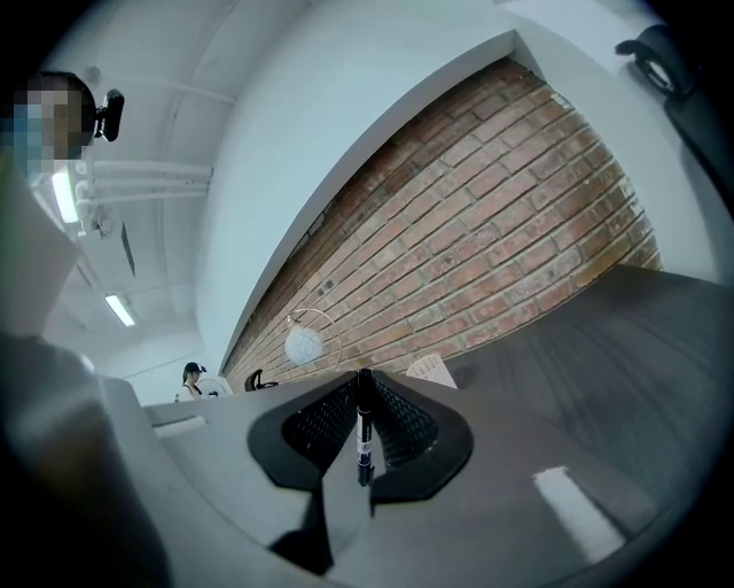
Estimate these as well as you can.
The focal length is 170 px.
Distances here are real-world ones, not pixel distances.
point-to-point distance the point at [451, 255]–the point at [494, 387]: 0.345 m
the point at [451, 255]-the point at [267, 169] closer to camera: The point at [451, 255]
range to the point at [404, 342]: 0.583 m
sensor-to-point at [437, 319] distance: 0.509 m
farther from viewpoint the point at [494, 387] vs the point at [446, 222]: The point at [446, 222]
